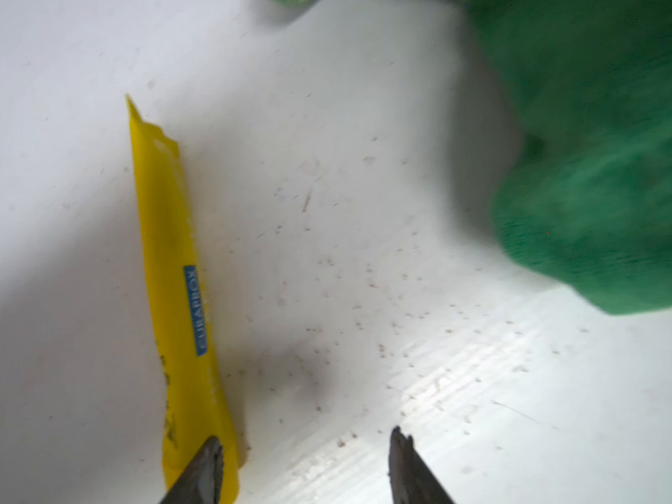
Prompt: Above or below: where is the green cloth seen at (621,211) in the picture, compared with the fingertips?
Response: above

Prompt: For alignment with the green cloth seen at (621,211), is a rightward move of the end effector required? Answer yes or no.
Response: yes

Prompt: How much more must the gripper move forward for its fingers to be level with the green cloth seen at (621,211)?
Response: 0.015 metres

